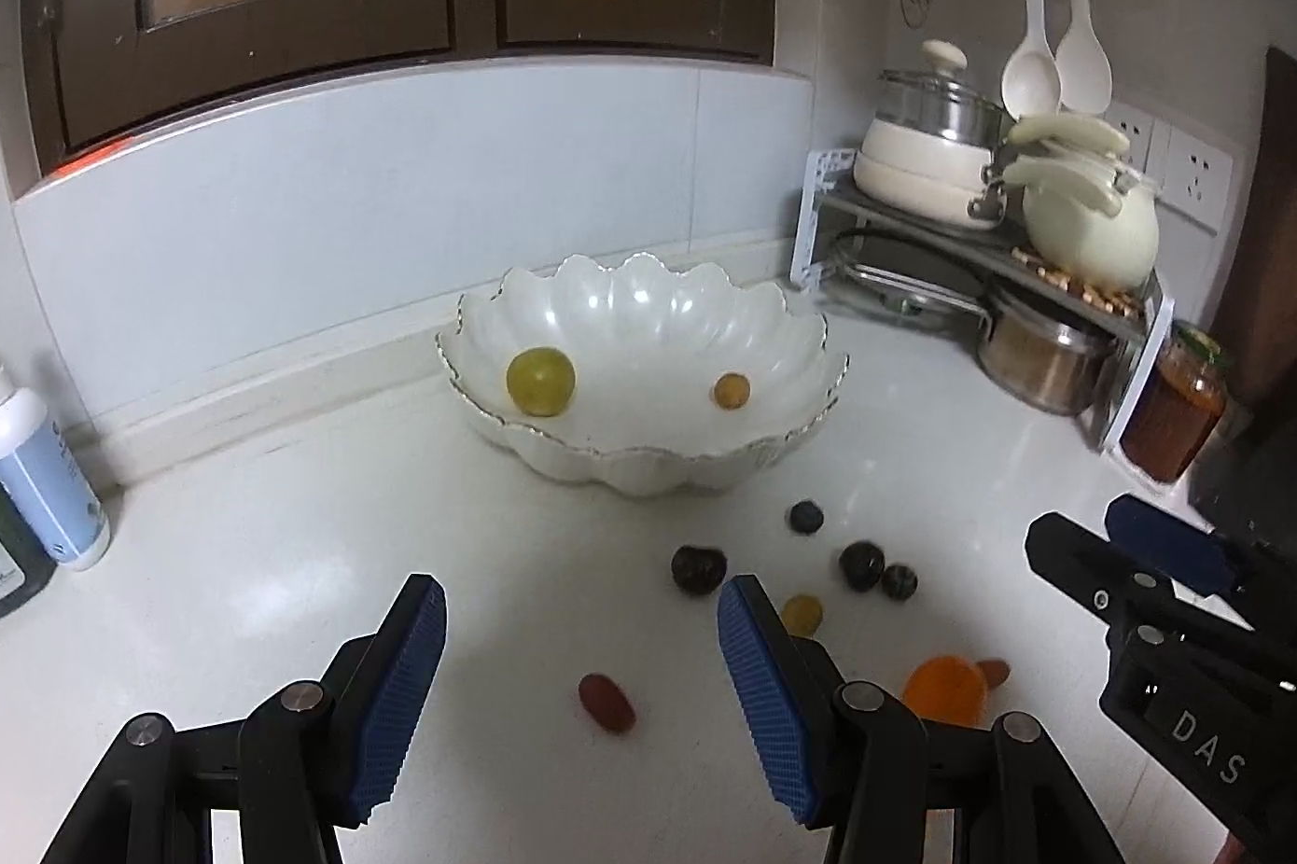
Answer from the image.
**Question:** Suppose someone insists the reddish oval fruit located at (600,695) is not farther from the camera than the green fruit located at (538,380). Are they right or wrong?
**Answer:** right

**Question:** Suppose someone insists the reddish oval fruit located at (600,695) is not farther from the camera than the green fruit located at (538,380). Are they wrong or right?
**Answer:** right

